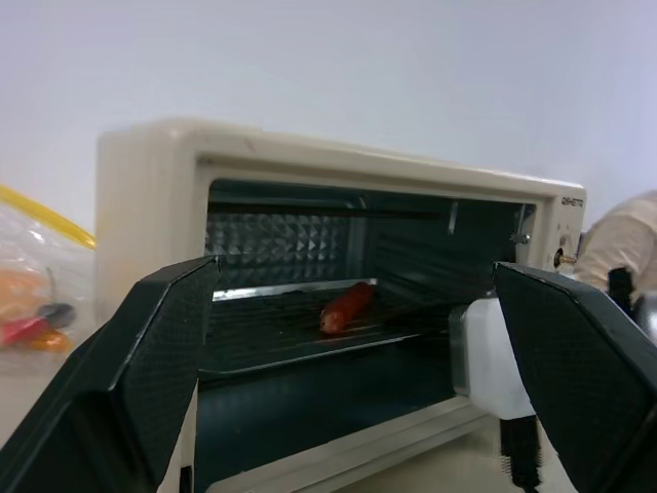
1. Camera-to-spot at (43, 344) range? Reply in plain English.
The depth at the spot at (43, 344) is 354 mm.
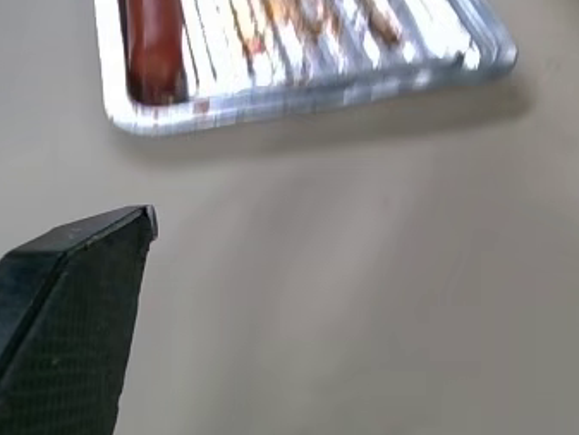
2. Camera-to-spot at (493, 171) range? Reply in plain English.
The depth at the spot at (493, 171) is 215 mm.
